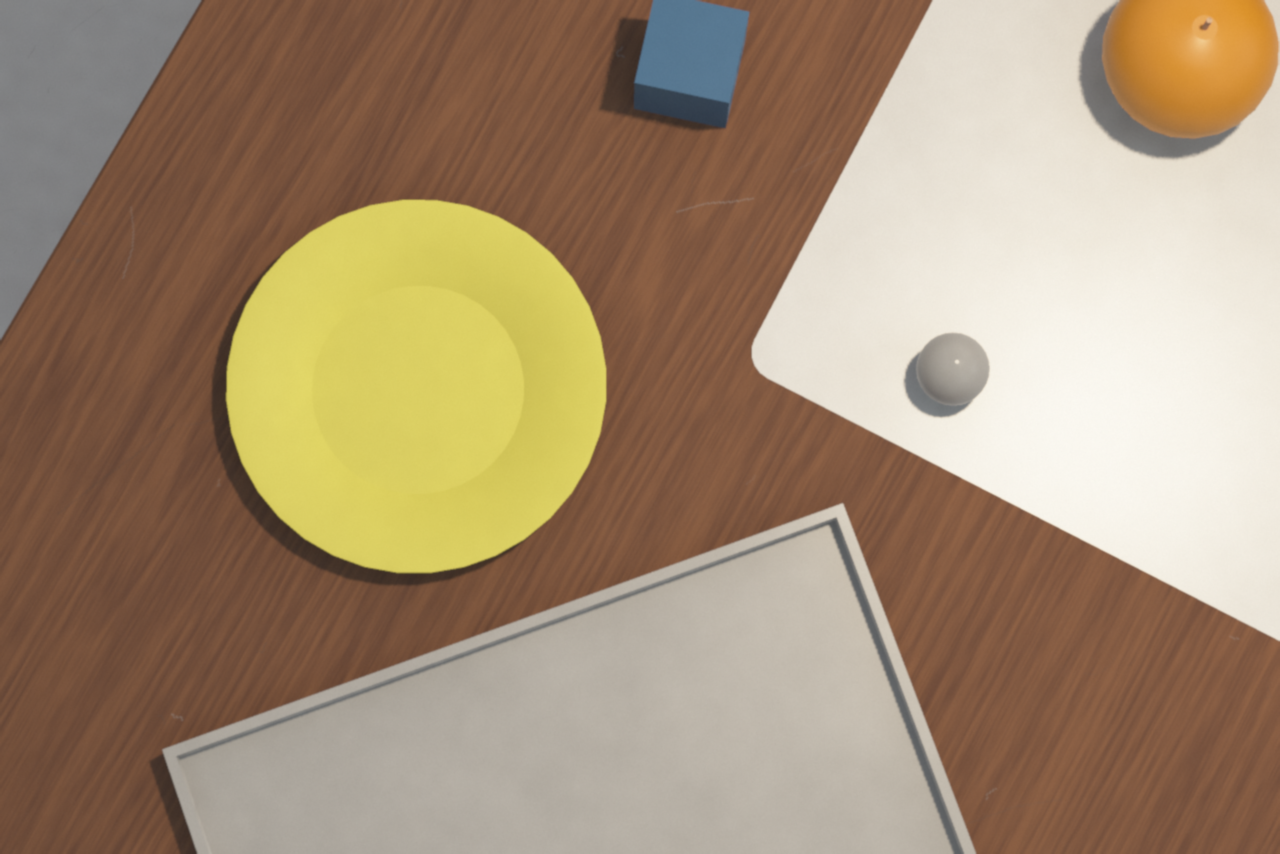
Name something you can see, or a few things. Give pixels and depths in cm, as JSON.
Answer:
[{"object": "cube", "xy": [690, 60], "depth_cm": 137.0}]

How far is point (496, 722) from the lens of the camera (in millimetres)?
1359

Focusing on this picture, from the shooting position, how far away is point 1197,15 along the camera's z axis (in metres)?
1.347

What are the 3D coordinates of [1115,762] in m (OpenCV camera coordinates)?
(0.200, 0.141, 1.362)

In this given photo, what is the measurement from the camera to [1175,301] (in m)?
1.396

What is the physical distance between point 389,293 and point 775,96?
0.189 m

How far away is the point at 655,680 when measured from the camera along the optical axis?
1.362 meters

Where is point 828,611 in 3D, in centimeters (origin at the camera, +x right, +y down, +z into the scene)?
(8.0, 7.8, 136.8)

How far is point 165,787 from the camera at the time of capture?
135.6cm

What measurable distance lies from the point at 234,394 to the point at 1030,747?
368 mm

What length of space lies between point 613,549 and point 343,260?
0.555 feet

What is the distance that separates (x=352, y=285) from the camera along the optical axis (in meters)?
1.386

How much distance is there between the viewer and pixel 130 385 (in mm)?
1385

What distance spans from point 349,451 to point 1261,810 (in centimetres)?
41.4

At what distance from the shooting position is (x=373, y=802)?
1352mm
